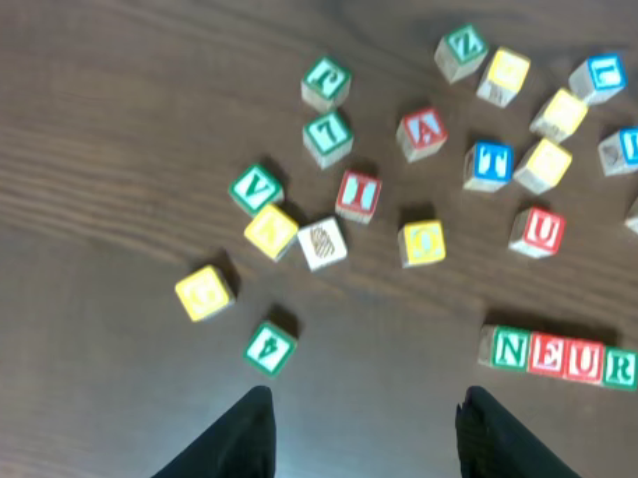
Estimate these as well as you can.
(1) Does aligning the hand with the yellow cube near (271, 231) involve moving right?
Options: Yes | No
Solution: No
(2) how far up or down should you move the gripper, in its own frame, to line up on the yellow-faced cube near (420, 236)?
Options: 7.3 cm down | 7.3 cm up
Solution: 7.3 cm down
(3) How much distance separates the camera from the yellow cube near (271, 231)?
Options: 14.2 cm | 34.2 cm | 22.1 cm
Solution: 34.2 cm
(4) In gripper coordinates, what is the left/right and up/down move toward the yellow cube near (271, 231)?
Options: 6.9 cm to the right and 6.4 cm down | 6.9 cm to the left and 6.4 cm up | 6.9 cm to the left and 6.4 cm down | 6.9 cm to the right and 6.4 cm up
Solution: 6.9 cm to the left and 6.4 cm down
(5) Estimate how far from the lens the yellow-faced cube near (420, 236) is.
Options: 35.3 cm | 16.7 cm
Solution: 35.3 cm
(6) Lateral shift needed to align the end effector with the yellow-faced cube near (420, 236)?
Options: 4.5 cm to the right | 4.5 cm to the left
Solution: 4.5 cm to the right
